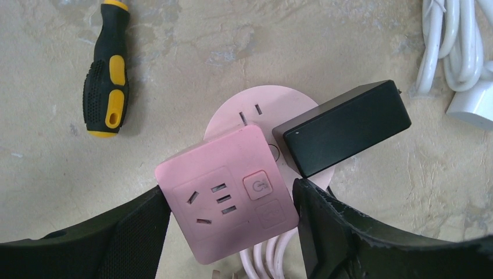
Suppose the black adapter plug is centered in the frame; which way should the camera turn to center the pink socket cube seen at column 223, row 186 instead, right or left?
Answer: left
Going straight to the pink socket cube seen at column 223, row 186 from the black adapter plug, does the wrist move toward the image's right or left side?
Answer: left
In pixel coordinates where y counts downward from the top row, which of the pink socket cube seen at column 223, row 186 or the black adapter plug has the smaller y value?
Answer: the black adapter plug
